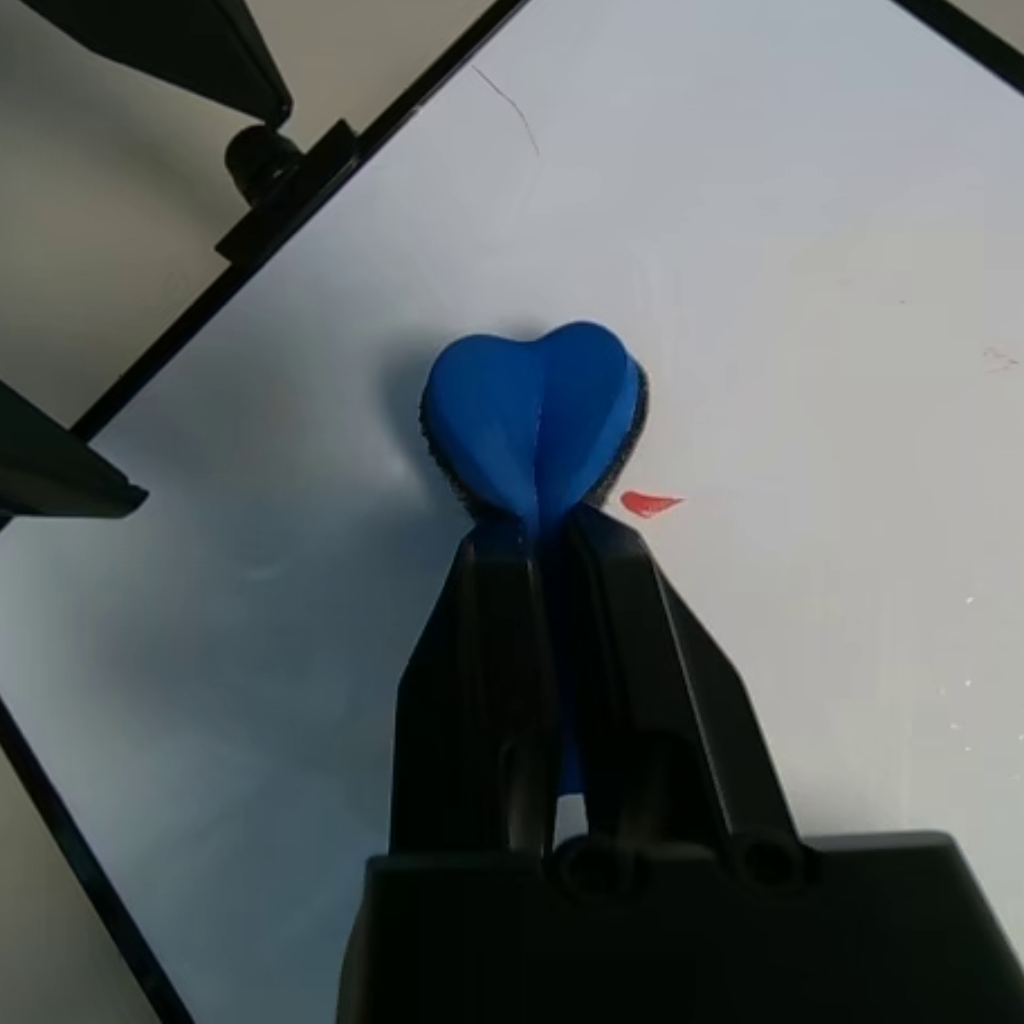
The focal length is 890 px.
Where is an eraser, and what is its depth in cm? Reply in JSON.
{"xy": [537, 407], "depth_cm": 14.1}
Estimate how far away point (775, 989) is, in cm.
6.1
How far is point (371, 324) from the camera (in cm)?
18.8
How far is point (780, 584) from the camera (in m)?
0.170
